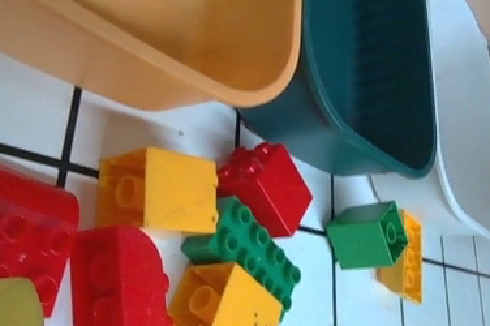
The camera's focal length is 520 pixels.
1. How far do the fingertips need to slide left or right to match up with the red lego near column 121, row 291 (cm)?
left 5.9cm
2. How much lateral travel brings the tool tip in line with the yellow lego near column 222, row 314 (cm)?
left 2.9cm
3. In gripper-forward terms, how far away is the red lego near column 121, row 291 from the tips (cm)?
around 6.4cm
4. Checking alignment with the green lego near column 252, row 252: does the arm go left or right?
left
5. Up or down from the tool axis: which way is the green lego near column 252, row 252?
down
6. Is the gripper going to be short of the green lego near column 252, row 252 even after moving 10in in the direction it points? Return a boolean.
false
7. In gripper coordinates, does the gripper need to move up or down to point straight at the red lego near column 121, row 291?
down
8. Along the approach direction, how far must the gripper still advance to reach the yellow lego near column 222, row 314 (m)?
around 0.086m
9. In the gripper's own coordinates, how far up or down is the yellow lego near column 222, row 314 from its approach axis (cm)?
down 9.6cm
